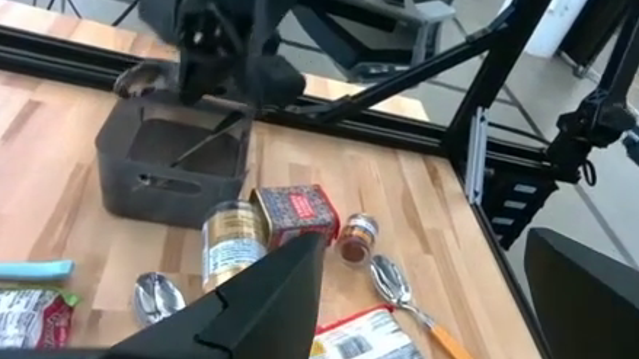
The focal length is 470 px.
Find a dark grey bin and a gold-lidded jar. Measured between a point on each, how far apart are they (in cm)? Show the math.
Dark grey bin: at (156, 192), depth ≈ 44.7 cm
Gold-lidded jar: at (235, 231), depth ≈ 43.1 cm
Difference across the image ≈ 8.8 cm
Depth difference = 44.7 − 43.1 = 1.6 cm
Straight-line distance = √(difference across the image² + depth difference²) = √(8.8² + 1.6²) = 8.9 cm
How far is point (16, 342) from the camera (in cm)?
31.3
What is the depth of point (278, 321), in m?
0.076
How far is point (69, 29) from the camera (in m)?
0.670
